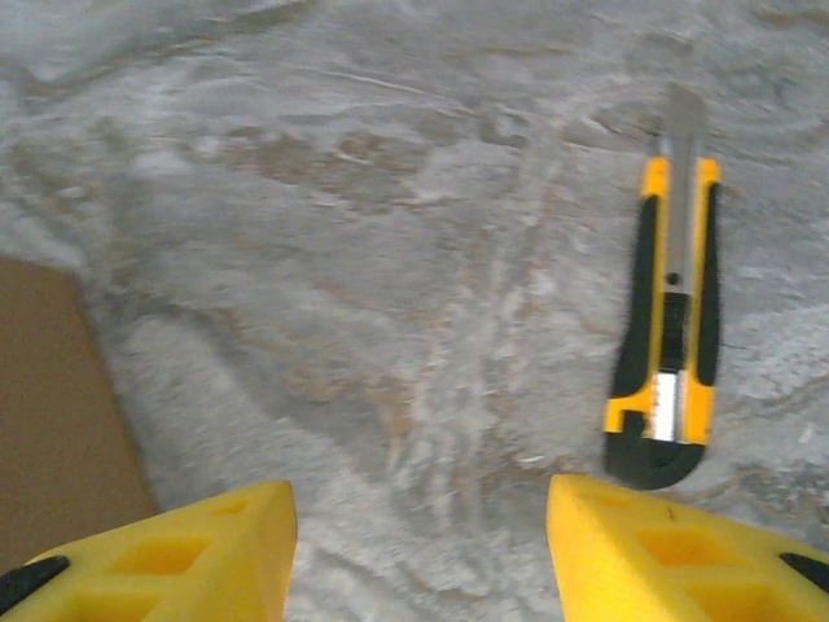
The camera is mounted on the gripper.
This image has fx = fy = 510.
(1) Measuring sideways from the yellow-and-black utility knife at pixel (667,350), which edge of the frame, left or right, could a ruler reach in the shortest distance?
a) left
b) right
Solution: b
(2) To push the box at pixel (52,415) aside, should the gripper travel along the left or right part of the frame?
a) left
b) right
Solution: a
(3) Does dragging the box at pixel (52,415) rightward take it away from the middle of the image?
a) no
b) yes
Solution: a
